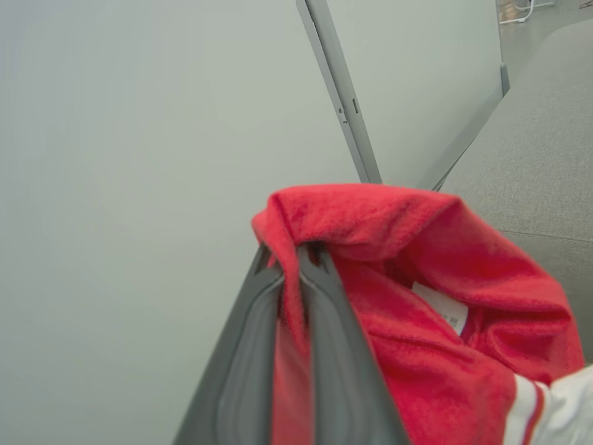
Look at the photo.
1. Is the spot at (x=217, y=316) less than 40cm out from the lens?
No.
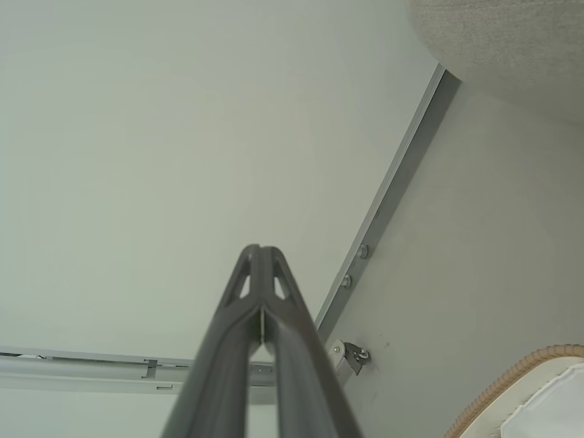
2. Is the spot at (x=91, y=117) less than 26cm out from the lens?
No.
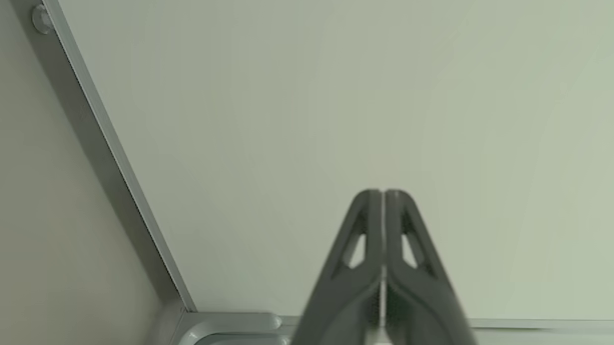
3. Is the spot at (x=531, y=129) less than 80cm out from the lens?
Yes.
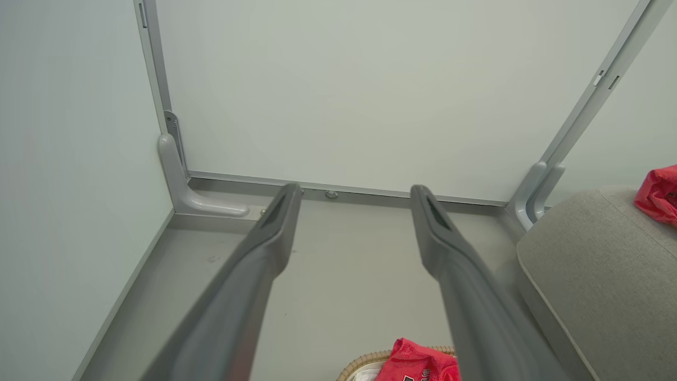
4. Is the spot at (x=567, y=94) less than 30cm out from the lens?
No.
